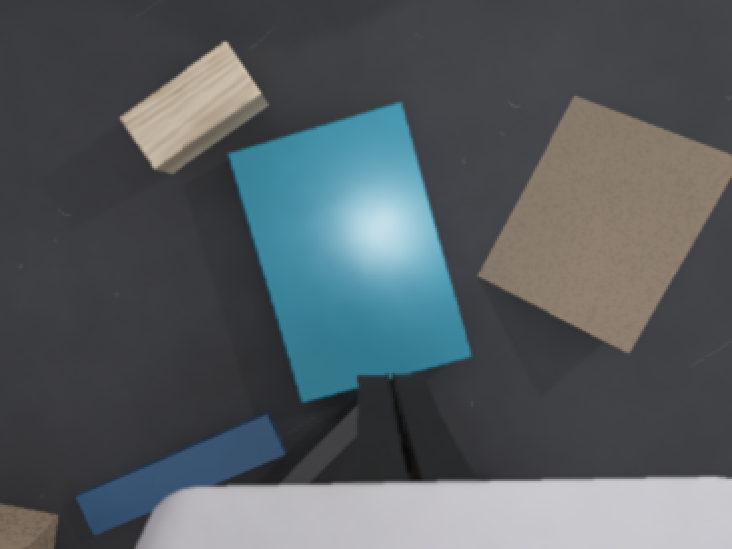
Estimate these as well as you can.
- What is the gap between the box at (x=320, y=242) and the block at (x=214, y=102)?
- Approximately 10 millimeters
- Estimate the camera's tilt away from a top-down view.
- Approximately 5°
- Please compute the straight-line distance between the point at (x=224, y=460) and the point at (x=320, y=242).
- Approximately 120 millimeters
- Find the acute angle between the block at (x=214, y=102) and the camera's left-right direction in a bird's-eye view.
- Approximately 34°
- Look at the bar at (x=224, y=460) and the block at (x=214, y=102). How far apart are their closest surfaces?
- Approximately 128 millimeters
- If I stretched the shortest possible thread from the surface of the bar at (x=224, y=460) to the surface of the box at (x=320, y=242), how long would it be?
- Approximately 20 millimeters
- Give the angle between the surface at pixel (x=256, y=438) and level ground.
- Approximately 0°
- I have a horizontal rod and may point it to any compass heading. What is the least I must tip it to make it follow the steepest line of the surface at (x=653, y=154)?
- Approximately 21°
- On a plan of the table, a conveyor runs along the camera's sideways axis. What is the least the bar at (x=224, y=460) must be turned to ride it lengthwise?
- Approximately 24°
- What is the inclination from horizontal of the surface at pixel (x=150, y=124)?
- Approximately 0°
